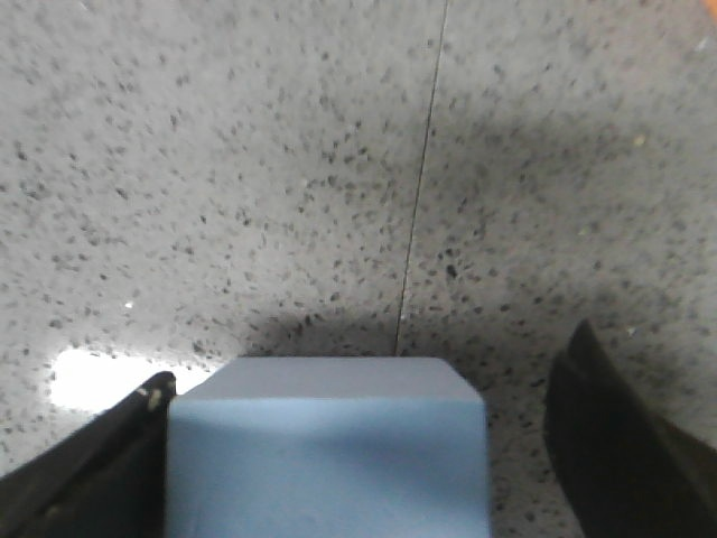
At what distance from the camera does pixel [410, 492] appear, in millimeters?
The depth is 96 mm.
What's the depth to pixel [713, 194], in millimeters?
It's 166 mm away.
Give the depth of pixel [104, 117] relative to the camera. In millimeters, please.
167 mm, roughly.
